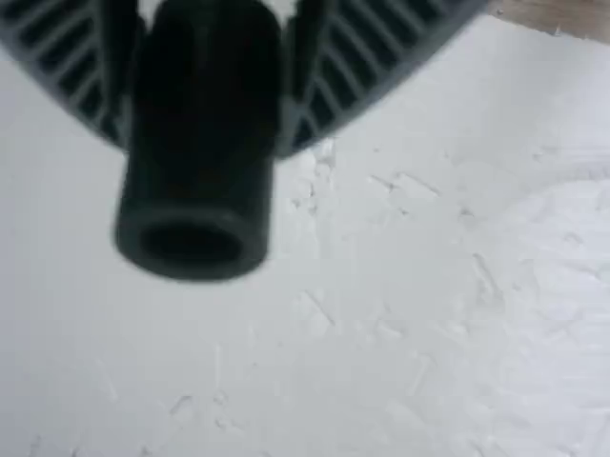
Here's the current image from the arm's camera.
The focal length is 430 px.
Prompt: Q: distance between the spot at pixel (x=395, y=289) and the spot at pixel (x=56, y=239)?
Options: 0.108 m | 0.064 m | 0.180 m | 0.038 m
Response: 0.180 m

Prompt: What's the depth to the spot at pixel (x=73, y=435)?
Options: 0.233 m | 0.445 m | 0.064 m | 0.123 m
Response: 0.233 m

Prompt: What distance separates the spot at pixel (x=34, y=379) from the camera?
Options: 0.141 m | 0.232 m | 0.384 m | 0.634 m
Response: 0.232 m

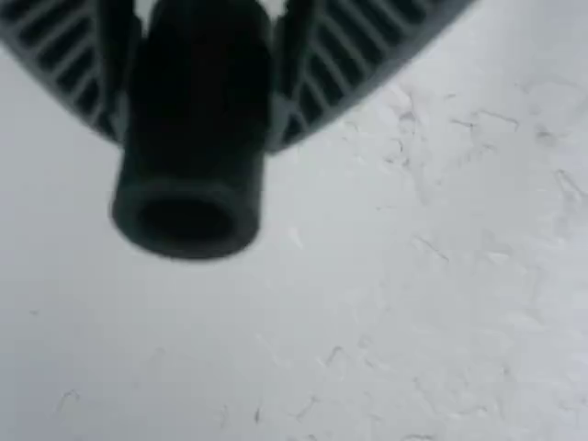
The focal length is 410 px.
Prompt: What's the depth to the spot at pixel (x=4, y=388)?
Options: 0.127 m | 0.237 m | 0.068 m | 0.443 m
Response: 0.237 m

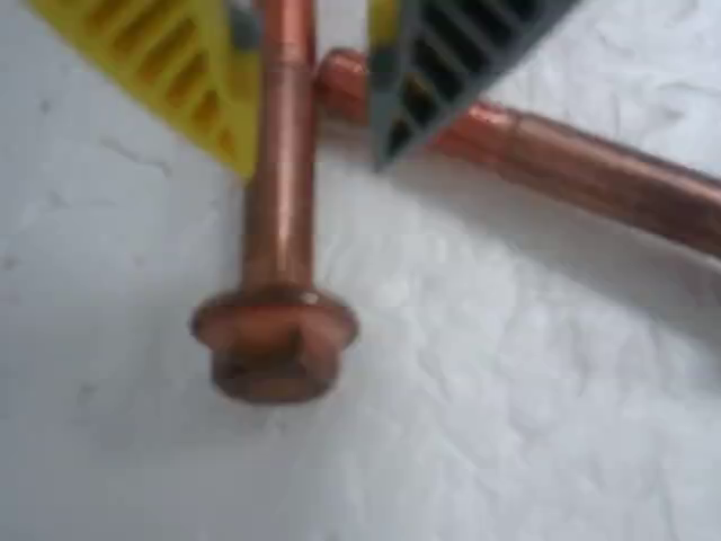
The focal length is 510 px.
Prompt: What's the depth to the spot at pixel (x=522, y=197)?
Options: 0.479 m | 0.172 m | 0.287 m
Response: 0.172 m

